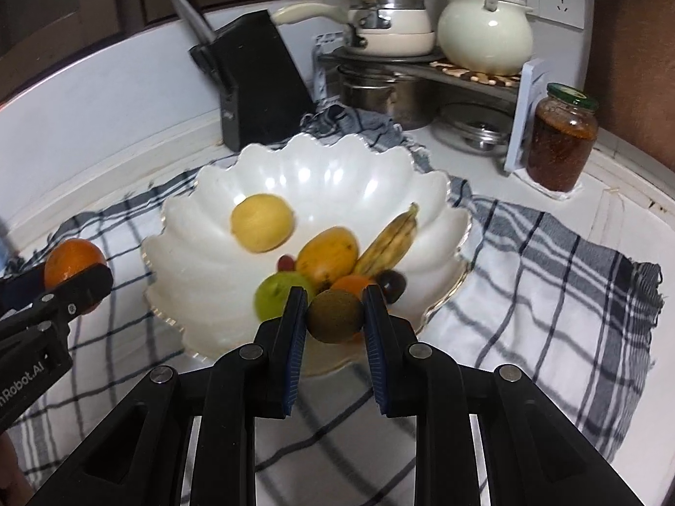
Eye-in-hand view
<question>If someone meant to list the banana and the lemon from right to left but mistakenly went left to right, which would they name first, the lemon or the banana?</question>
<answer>the lemon</answer>
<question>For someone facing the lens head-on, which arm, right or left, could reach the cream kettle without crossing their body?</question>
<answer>left</answer>
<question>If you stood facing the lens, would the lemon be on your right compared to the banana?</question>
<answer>yes</answer>
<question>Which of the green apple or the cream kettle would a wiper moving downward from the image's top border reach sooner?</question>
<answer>the cream kettle</answer>
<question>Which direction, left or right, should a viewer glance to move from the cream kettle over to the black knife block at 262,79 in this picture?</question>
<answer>left</answer>
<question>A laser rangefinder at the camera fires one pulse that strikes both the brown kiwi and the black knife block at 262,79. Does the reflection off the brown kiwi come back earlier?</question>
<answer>yes</answer>
